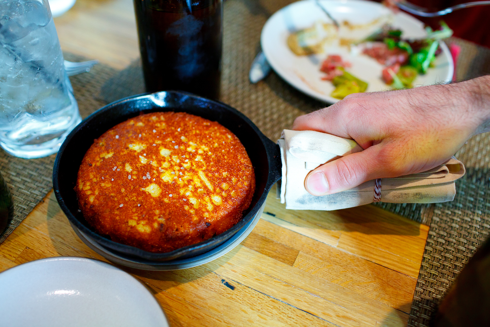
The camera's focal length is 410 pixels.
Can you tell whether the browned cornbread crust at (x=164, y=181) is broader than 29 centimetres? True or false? false
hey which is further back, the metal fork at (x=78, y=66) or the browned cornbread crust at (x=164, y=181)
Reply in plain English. The metal fork lies farther out.
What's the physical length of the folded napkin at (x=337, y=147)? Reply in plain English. I'd put the folded napkin at (x=337, y=147) at 12.7 centimetres.
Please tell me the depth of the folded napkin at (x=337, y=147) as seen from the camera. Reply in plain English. Around 29.8 centimetres.
